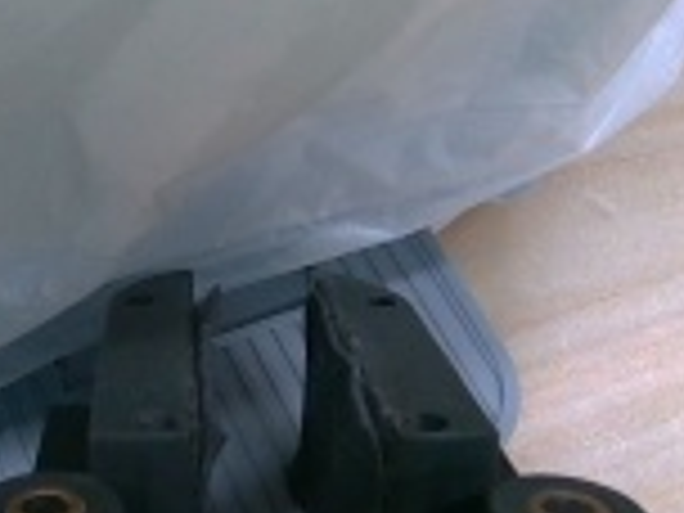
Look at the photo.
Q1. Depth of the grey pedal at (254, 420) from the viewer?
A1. 4.6 inches

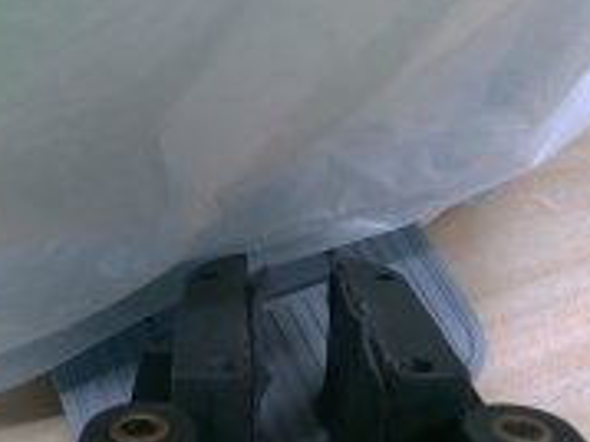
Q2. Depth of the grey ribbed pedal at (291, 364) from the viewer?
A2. 4.5 inches

